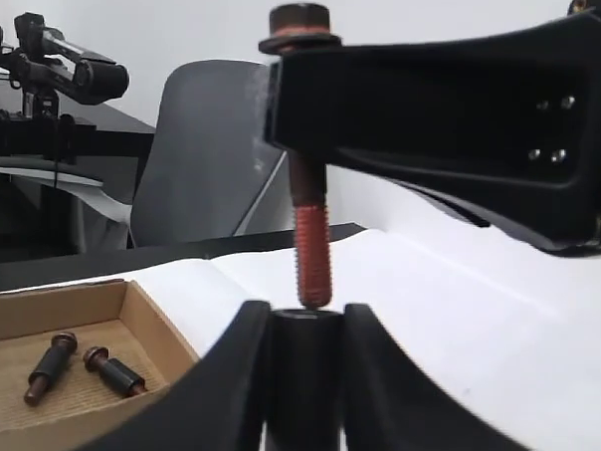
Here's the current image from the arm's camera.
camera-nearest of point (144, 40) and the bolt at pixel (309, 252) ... bolt at pixel (309, 252)
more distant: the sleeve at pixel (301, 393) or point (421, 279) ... point (421, 279)
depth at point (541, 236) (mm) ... 113
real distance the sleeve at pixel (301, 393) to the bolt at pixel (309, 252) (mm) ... 34
